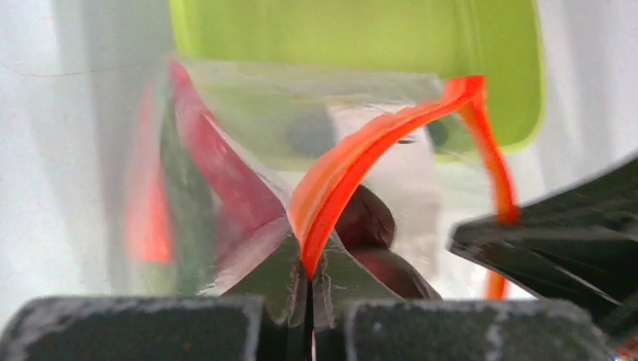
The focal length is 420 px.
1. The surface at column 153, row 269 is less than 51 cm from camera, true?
Yes.
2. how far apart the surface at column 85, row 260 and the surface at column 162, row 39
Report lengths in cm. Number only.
18
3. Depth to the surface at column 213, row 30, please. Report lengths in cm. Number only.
36
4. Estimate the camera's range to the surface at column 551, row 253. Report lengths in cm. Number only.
20
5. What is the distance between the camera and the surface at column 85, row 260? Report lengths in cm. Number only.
31
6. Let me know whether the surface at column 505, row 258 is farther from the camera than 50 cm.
No.
